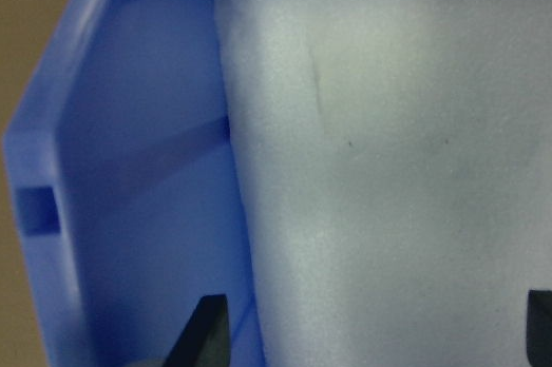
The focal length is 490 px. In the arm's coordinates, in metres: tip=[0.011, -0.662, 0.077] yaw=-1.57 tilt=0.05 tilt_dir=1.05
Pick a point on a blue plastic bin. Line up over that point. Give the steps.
Blue plastic bin: at (119, 161)
Where the gripper would land: (369, 250)
Offset right in the picture ≈ -0.067 m
Offset up in the picture ≈ 0.053 m
Picture right, in the arm's axes = (cos(yaw), sin(yaw)) = (cos(-1.57), sin(-1.57)) = (0.001, -1.000)
Picture up, in the arm's axes = (-sin(yaw), cos(yaw)) = (1.000, 0.001)
Move = offset right × picture right + offset up × picture up = -0.067 × (0.001, -1.000) + 0.053 × (1.000, 0.001) = (0.053, 0.067) m
Target = tip + move = (0.011, -0.662) + (0.053, 0.067) = (0.064, -0.595) m
Distance to move = √(0.053² + 0.067²) = 0.085 m
Already lined up (within 0.02 m)? 0.085 ≥ 0.02, so no
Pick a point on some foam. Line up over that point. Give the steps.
Foam: at (441, 122)
Where the gripper would land: (369, 250)
Offset right in the picture ≈ 0.031 m
Offset up in the picture ≈ 0.055 m
Picture right, in the arm's axes = (cos(yaw), sin(yaw)) = (cos(-1.57), sin(-1.57)) = (0.001, -1.000)
Picture up, in the arm's axes = (-sin(yaw), cos(yaw)) = (1.000, 0.001)
Move = offset right × picture right + offset up × picture up = 0.031 × (0.001, -1.000) + 0.055 × (1.000, 0.001) = (0.055, -0.031) m
Target = tip + move = (0.011, -0.662) + (0.055, -0.031) = (0.066, -0.693) m
Distance to move = √(0.055² + (-0.031)²) = 0.063 m
Already lined up (within 0.02 m)? 0.063 ≥ 0.02, so no
